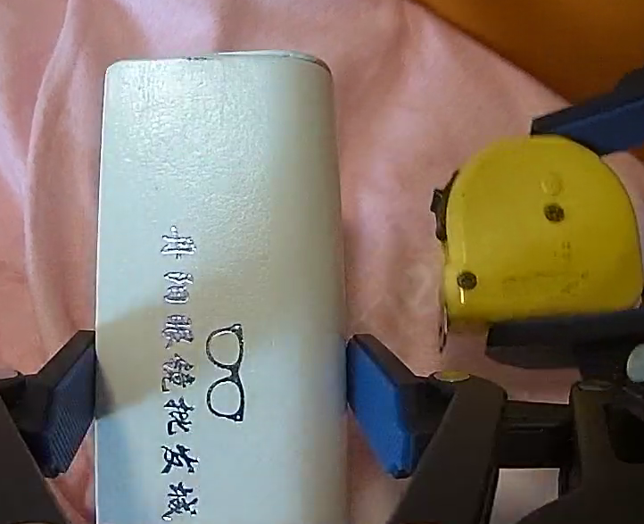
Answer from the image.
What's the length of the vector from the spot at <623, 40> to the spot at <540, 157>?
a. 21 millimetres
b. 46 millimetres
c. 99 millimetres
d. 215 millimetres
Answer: c
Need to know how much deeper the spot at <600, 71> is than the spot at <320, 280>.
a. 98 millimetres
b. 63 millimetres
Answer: a
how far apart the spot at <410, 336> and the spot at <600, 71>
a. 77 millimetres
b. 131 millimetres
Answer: b
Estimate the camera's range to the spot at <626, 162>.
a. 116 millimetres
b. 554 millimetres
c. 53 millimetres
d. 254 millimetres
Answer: d
